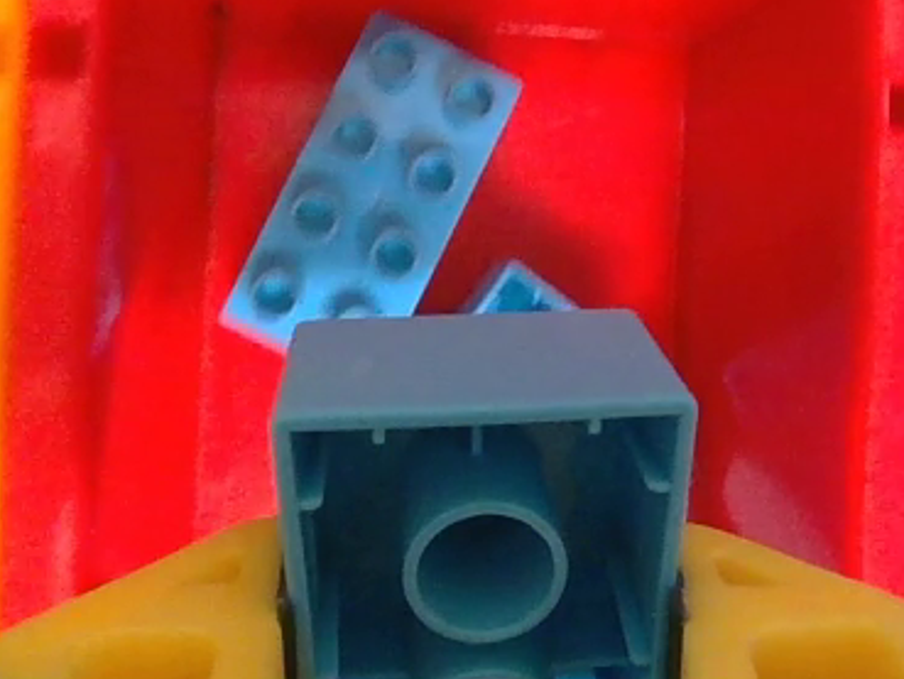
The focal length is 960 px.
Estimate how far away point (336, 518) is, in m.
0.083
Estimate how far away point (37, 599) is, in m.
0.117
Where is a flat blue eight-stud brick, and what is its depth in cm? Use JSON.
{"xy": [373, 177], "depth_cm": 17.6}
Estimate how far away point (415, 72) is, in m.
0.177
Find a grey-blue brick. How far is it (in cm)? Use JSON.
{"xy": [481, 584], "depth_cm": 8.0}
